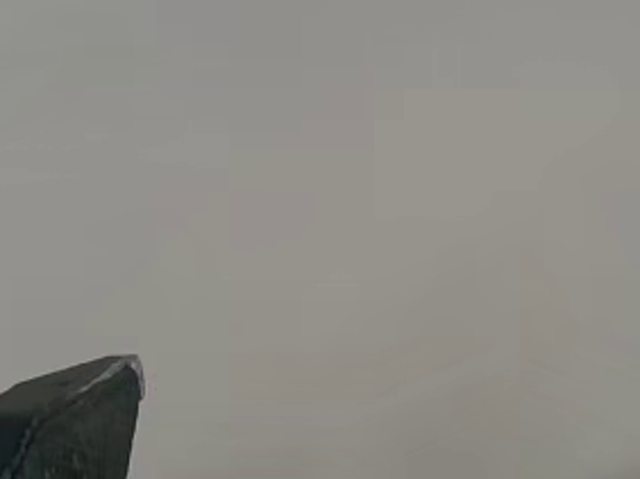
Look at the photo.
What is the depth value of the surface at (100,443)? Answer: 8.8 cm
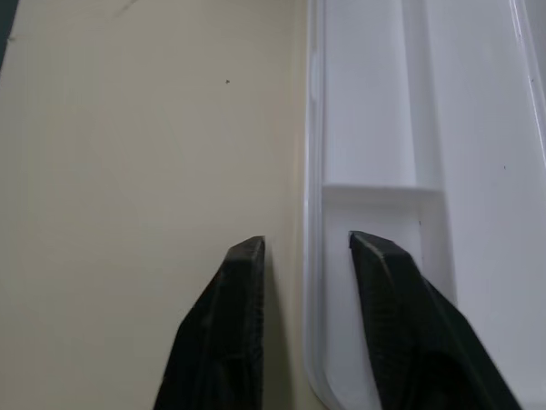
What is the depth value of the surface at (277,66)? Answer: 13.2 cm
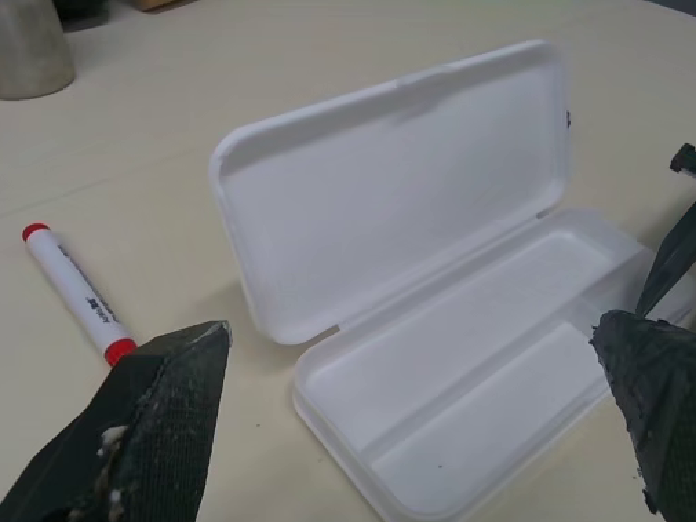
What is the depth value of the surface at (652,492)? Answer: 7.9 cm
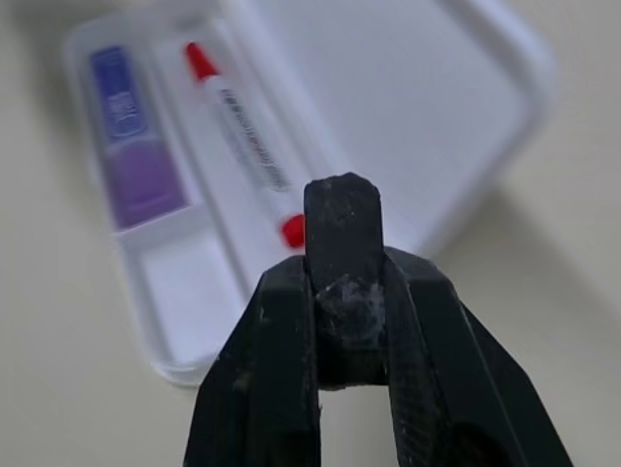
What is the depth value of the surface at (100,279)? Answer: 20.8 cm
